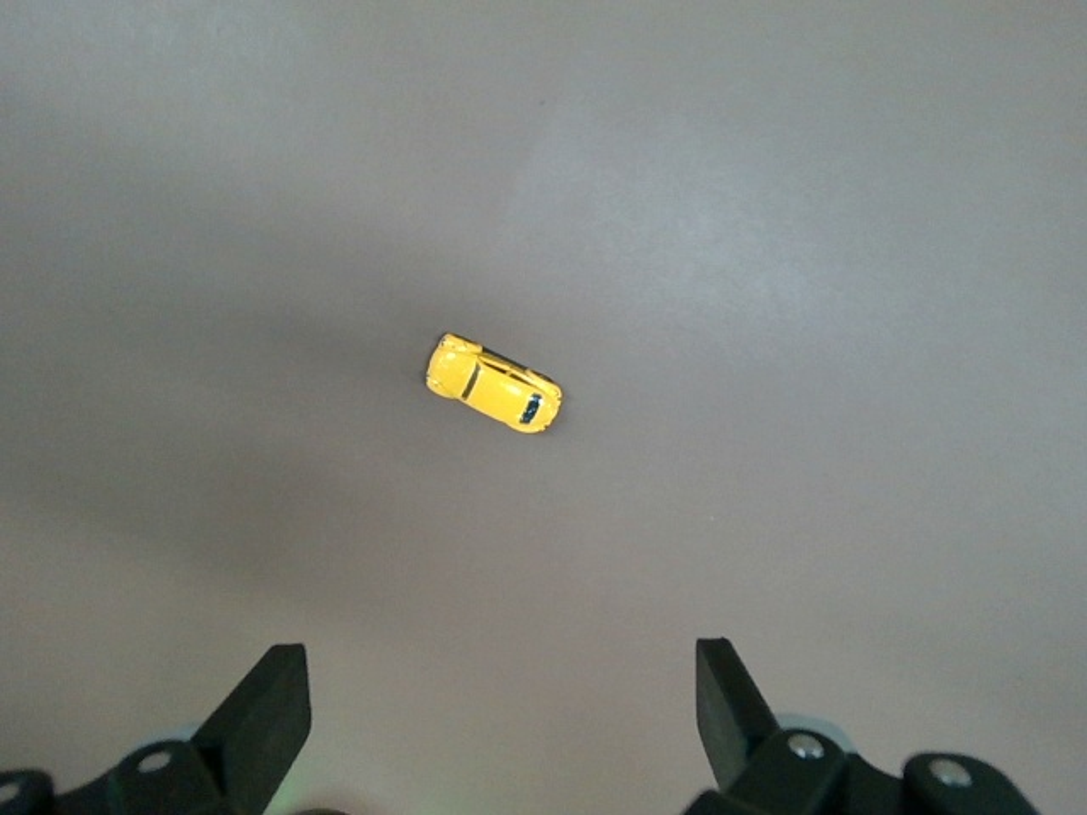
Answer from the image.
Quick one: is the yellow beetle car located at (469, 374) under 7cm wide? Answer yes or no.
Yes.

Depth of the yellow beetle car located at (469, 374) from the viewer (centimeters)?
~48.9cm.

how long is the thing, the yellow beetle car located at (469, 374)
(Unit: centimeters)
~10.4cm.

